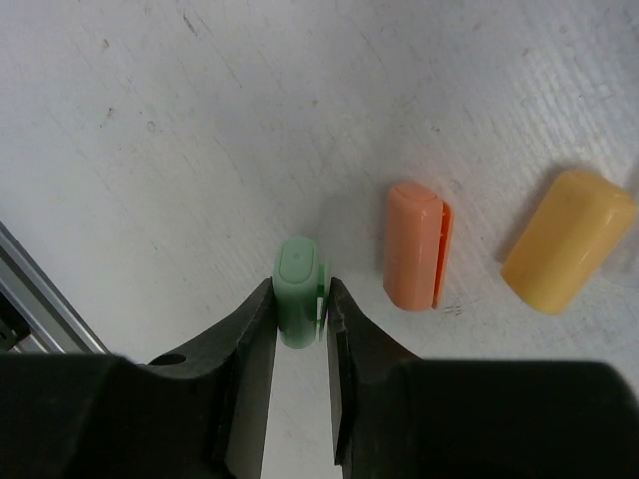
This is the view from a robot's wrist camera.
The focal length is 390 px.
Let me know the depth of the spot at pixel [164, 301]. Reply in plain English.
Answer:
The distance between the lens and the spot at pixel [164, 301] is 20.5 cm.
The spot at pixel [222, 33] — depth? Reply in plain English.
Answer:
The distance between the camera and the spot at pixel [222, 33] comes out to 13.5 cm.
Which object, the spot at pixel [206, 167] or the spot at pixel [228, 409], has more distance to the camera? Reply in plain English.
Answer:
Of the spot at pixel [206, 167] and the spot at pixel [228, 409], the camera is farther from the spot at pixel [206, 167].
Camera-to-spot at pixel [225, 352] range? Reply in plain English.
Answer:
The estimated depth of the spot at pixel [225, 352] from the camera is 7.9 cm.
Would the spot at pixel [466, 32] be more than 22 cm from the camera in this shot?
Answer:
no
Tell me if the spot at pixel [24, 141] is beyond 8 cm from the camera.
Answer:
yes
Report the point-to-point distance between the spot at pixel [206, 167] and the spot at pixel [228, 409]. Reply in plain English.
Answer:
The spot at pixel [228, 409] lies at a distance from the spot at pixel [206, 167] of about 11.7 cm.
